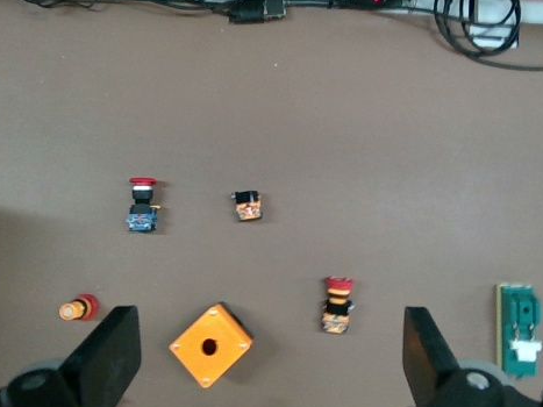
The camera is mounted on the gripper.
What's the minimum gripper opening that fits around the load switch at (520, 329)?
5.2 centimetres
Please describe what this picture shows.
Several small electrical-looking components, including an orange square plate with a dark round hole and a green part, lie scattered on a plain surface, with two black gripper fingers at the bottom and cables along the top.
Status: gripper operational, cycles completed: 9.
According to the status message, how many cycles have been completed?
9 cycles
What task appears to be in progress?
Picking up or sorting small parts
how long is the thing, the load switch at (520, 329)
12.6 centimetres
